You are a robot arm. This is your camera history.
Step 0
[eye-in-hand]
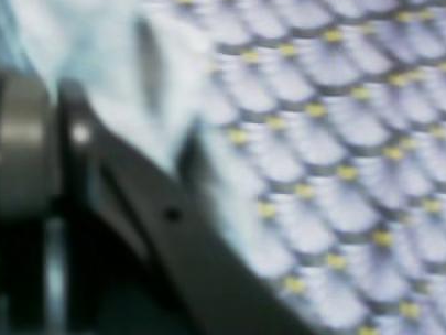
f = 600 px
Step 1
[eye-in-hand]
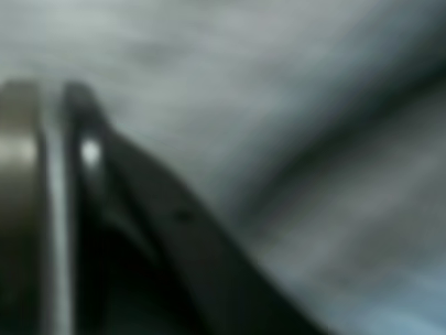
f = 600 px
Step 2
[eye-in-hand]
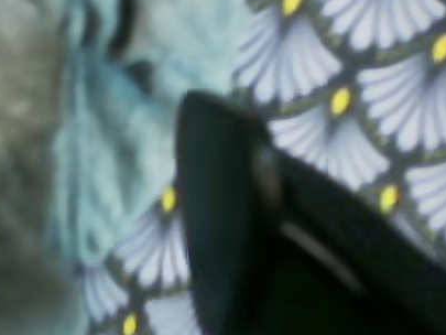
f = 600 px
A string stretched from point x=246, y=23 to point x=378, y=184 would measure 6 cm.
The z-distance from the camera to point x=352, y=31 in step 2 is 17 cm.
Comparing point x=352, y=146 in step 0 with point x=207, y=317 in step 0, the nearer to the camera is point x=207, y=317 in step 0.
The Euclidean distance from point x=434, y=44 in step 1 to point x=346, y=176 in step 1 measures 3 cm.
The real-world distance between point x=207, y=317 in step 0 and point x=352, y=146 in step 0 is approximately 23 cm.
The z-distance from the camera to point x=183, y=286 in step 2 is 18 cm.
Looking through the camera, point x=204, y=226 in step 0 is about 8 cm away.
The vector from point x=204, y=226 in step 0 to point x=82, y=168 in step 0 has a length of 2 cm.
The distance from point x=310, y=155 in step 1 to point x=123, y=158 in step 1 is 7 cm.
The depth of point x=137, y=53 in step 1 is 15 cm.
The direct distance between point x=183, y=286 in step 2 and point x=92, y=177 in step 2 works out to 5 cm.
